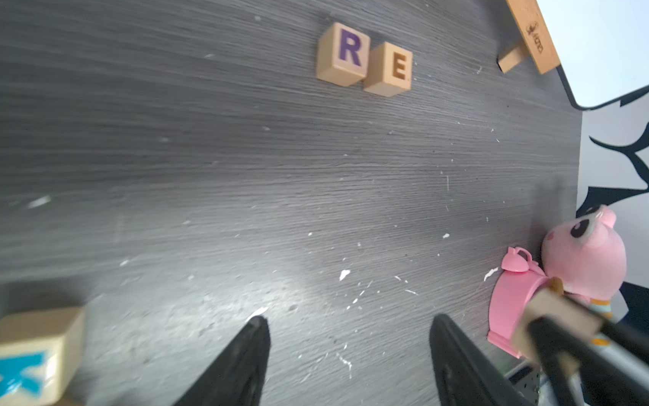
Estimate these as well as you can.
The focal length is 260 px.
the pink cup at 514,302 vs the spot at pixel 398,43 depth delta (centimetres) ... 9
nearest pick (the spot at pixel 385,390, the spot at pixel 120,21) ... spot at pixel 120,21
camera-to-spot at pixel 613,334 distance (centimetres) ... 13
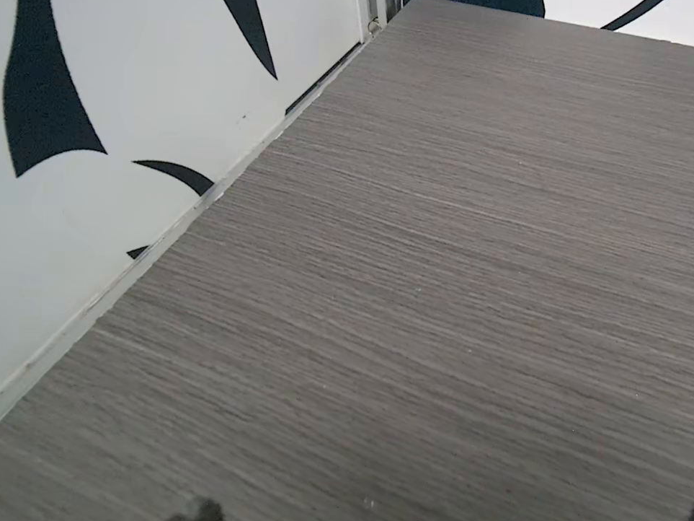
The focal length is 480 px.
the spot at pixel 382,164 vs the spot at pixel 597,407 depth delta (centimetres) ... 12
nearest pick (the spot at pixel 393,294, the spot at pixel 236,482) ... spot at pixel 236,482
camera-to-spot at pixel 169,218 distance (centimetres) ... 35
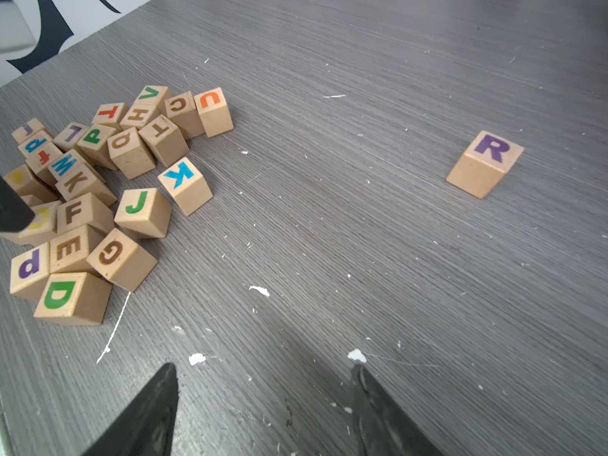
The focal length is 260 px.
nearest pick (the table at 394,257, the spot at pixel 234,130) ... table at 394,257
camera-to-spot at pixel 372,50 distance (centimetres) ... 32
